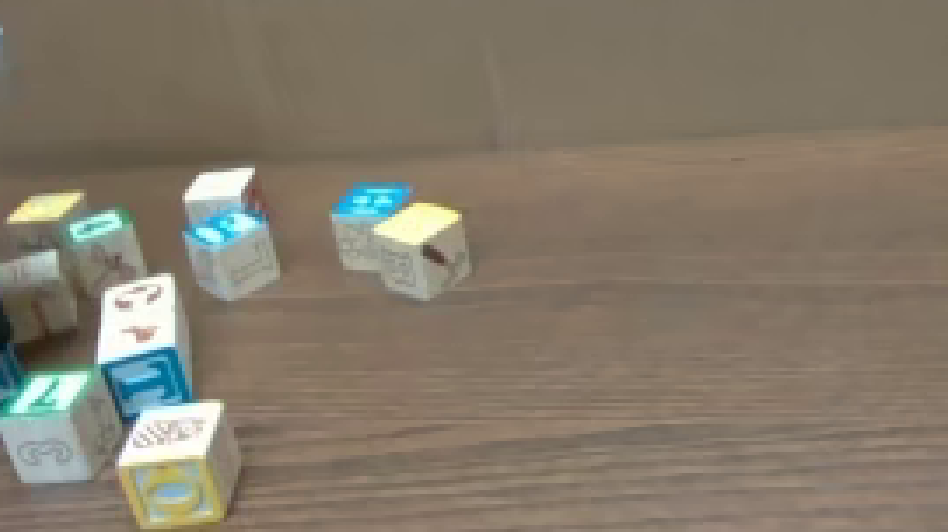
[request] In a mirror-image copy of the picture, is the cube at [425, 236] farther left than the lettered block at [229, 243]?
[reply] yes
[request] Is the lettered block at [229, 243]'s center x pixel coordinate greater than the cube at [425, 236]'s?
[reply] no
